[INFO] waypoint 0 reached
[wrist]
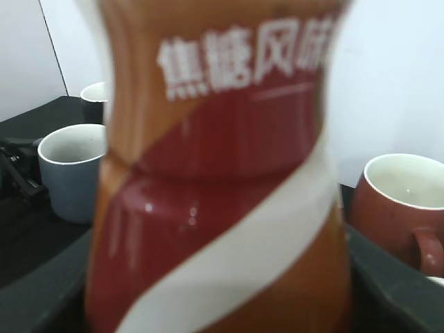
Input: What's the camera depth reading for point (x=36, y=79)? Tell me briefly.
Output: The depth of point (x=36, y=79) is 66.4 cm.
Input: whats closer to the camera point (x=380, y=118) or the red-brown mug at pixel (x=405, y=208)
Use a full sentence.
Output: Of point (x=380, y=118) and the red-brown mug at pixel (x=405, y=208), nearest the camera position is the red-brown mug at pixel (x=405, y=208).
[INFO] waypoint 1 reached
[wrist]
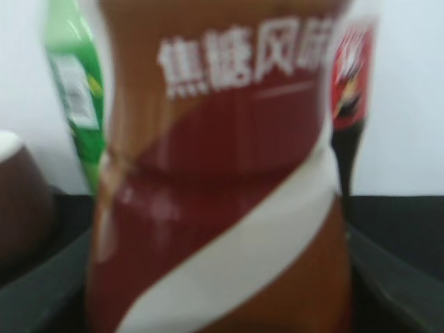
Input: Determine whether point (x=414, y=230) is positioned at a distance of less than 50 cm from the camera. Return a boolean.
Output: True
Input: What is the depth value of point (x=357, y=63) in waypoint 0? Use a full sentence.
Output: The distance from the camera to point (x=357, y=63) in waypoint 0 is 37.9 cm.
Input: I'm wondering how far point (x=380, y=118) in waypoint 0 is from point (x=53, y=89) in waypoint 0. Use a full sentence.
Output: A string stretched from point (x=53, y=89) in waypoint 0 to point (x=380, y=118) in waypoint 0 would measure 61.2 cm.
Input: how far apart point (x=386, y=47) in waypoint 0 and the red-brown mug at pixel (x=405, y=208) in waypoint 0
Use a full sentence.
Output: The distance of point (x=386, y=47) in waypoint 0 from the red-brown mug at pixel (x=405, y=208) in waypoint 0 is about 18.5 cm.
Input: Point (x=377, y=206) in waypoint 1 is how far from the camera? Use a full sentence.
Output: From the lens, point (x=377, y=206) in waypoint 1 is about 27.0 cm away.
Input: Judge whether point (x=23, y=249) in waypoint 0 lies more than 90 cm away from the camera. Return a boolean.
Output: False
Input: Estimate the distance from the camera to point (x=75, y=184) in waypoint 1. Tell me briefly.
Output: The camera depth at point (x=75, y=184) in waypoint 1 is 32.8 cm.
